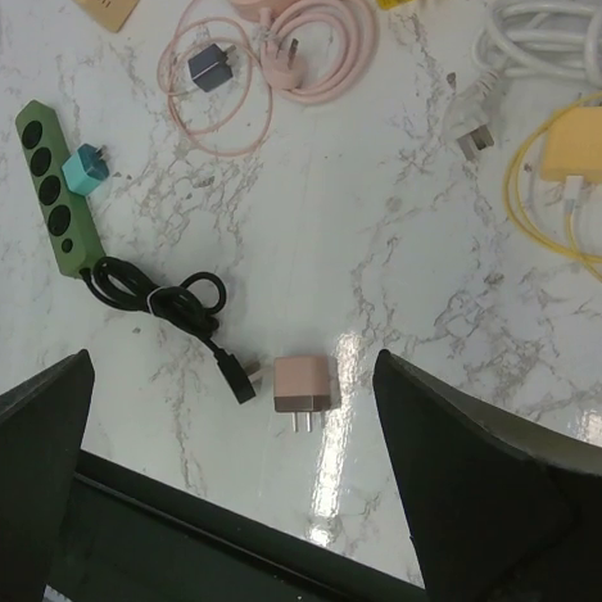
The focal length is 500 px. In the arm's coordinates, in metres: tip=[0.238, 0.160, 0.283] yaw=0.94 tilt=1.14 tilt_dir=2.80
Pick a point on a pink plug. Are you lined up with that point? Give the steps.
Pink plug: pixel (306, 383)
Spot straight below the gripper: (424, 380)
Error right in the image ≈ -0.083 m
Error up in the image ≈ 0.000 m
Image right, in the arm's axes = (cos(yaw), sin(yaw)) = (cos(0.94), sin(0.94)) = (0.590, 0.808)
Image up, in the arm's axes = (-sin(yaw), cos(yaw)) = (-0.808, 0.590)
Move = error right × image right + error up × image up = -0.083 × (0.590, 0.808) + 0.000 × (-0.808, 0.590) = (-0.049, -0.067) m
New position = tip + move = (0.238, 0.160) + (-0.049, -0.067) = (0.189, 0.093) m
Distance to move = √((-0.049)² + (-0.067)²) = 0.083 m
Lined up (within 0.02 m)? 0.083 ≥ 0.02, so no
